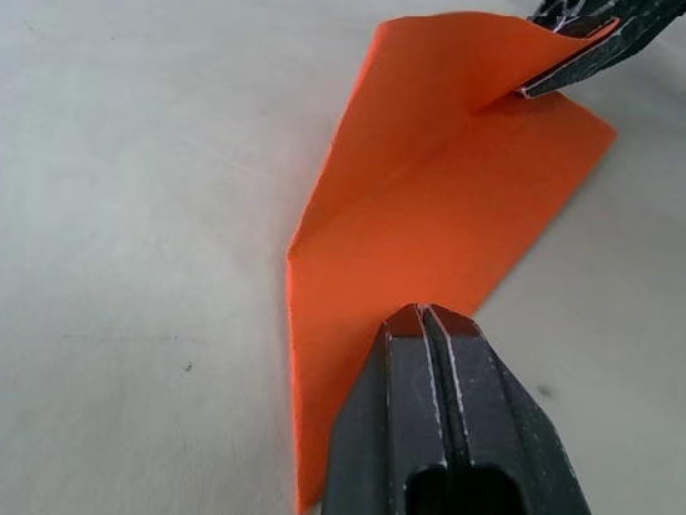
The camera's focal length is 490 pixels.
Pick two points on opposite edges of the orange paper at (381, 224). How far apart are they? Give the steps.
Actual size ≈ 4.6 cm
Opposite edges: (320, 176), (480, 303)
Apparent size = √((480 - 320)² + (303 - 176)²) = 204 px
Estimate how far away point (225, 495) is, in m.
0.083
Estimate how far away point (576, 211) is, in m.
0.140
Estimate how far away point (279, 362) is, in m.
0.097
